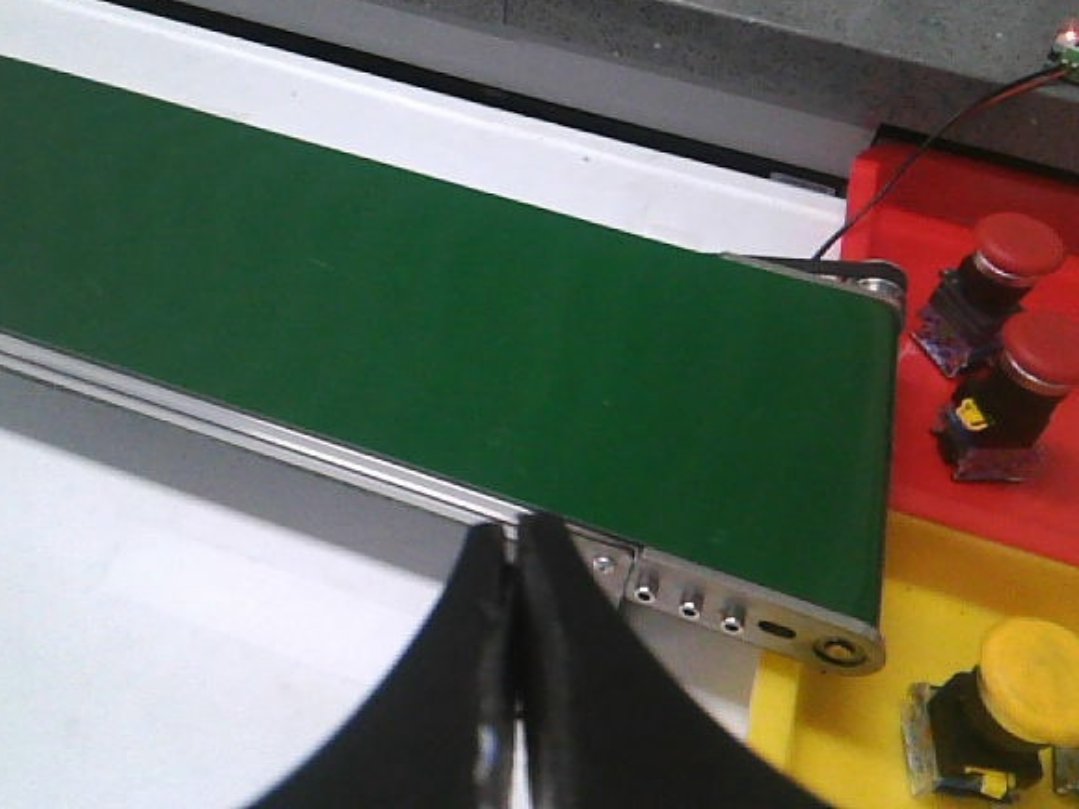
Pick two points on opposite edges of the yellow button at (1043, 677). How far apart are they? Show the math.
True size ≈ 3.6 cm
Edges: (1043, 620), (1043, 742)
Apparent size = 742 - 620 = 122 px
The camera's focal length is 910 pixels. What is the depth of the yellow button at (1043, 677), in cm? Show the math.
Depth = focal length * true size / apparent size = 910 * 3.6 / 122 = 26.9 cm
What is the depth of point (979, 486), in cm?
40.4
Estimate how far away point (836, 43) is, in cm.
47.4
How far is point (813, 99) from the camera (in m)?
0.501
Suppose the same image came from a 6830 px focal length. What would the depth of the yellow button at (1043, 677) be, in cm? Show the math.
Depth = focal length * true size / apparent size = 6830 * 3.6 / 122 = 201.5 cm
